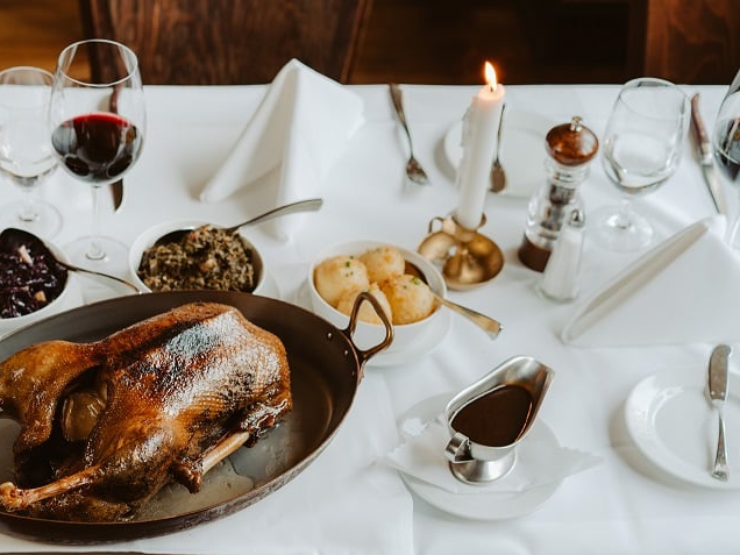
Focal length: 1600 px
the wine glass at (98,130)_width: 0.09 m
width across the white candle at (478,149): 0.03 m
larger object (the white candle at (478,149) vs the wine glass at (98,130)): the wine glass
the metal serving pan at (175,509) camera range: 1.31 m
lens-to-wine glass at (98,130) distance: 1.53 m
